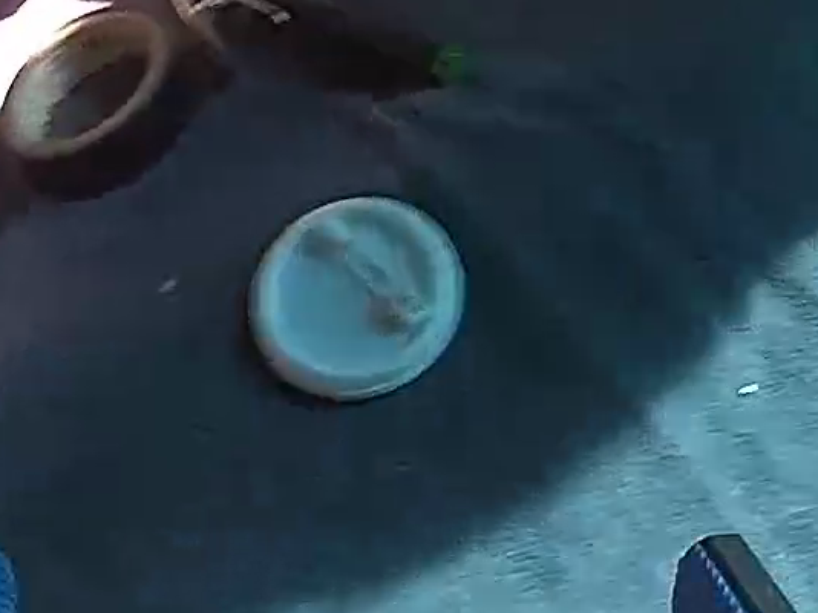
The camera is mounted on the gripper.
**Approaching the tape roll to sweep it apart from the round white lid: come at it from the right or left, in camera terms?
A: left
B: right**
B

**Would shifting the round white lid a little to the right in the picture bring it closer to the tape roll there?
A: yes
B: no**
B

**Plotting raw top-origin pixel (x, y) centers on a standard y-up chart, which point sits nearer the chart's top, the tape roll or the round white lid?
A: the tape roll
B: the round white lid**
B

